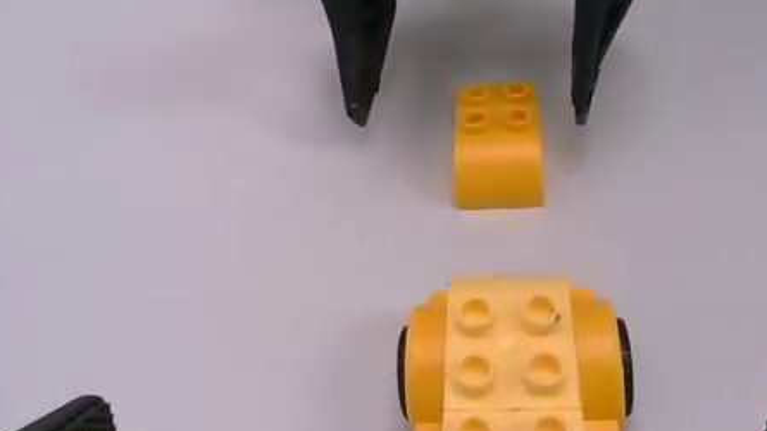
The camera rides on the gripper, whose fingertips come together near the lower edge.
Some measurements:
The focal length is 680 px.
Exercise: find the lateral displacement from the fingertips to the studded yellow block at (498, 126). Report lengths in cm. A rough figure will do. 2 cm to the right
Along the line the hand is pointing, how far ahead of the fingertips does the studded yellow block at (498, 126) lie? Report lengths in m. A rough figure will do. 0.16 m
